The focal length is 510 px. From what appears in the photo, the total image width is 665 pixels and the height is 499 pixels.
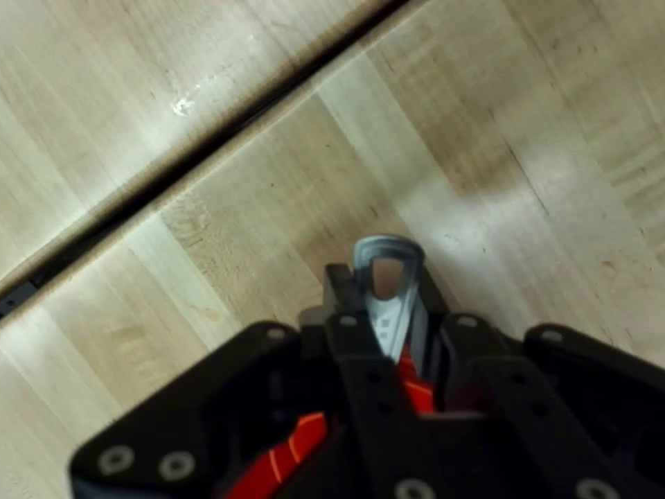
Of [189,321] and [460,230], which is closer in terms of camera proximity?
[460,230]

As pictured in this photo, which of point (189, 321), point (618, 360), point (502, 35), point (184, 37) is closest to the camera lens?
point (618, 360)

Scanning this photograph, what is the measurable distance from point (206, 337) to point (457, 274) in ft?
0.465

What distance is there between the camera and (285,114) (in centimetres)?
23.7

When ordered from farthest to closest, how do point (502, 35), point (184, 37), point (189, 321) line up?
point (189, 321) → point (184, 37) → point (502, 35)

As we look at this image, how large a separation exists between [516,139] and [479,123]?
0.017m

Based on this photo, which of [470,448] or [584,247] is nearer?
[470,448]

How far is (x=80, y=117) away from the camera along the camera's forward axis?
256mm

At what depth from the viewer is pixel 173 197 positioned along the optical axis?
26.1 cm

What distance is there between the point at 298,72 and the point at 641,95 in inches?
5.51

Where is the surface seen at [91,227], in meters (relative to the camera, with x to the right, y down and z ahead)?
(-0.138, -0.013, 0.281)

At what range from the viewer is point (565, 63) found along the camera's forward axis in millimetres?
211

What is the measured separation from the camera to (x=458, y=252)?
24.4 cm

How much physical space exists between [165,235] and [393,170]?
12.6 centimetres

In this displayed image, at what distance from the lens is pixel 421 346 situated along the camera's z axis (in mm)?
153

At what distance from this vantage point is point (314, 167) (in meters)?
0.243

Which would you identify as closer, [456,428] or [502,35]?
[456,428]

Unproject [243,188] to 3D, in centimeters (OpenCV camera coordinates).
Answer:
(-4.5, -3.1, 25.2)

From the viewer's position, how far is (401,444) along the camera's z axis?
0.079 metres

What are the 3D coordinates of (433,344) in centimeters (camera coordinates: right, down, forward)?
(2.8, 2.6, 14.2)

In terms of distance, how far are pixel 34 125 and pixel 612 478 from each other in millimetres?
291

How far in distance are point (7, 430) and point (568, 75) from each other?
0.399 metres

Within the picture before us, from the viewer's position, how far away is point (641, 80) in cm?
20.9
